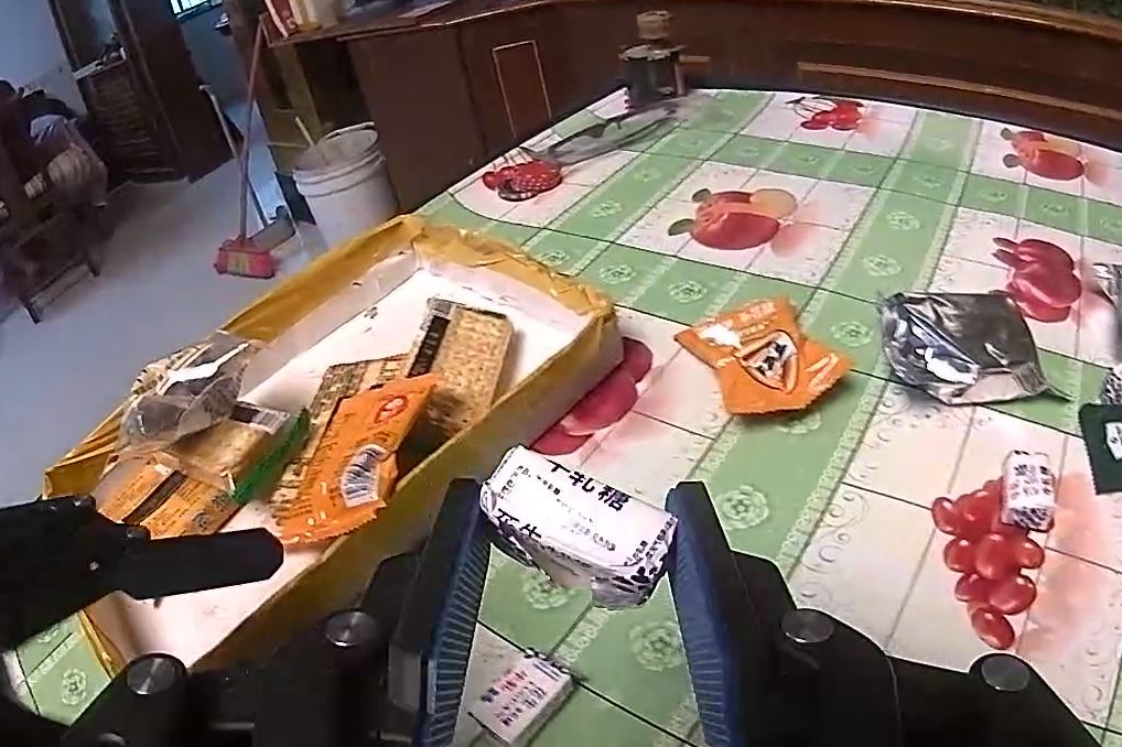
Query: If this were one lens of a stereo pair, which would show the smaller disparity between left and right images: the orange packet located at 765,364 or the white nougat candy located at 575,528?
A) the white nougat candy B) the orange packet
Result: B)
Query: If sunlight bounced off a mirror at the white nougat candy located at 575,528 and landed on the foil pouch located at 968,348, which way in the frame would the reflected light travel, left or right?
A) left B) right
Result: B)
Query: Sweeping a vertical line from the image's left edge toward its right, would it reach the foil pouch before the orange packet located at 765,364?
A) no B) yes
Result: A)
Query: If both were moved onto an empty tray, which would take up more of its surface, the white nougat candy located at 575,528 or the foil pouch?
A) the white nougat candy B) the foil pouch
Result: B)
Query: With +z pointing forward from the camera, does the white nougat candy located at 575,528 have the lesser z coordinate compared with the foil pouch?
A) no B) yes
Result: B)
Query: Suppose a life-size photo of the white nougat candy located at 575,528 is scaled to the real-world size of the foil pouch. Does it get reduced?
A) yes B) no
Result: B)
